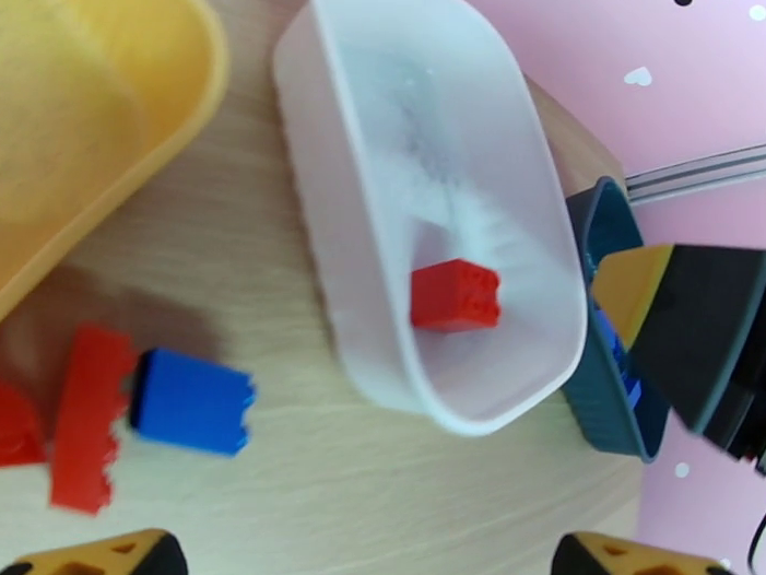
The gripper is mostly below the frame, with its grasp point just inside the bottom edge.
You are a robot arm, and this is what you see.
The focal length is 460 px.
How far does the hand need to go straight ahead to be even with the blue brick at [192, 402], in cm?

about 6.6 cm

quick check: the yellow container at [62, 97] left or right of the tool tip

left

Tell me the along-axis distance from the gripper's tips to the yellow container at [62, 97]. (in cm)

about 11.8 cm

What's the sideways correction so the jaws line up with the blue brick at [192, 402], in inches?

left 2.4 in

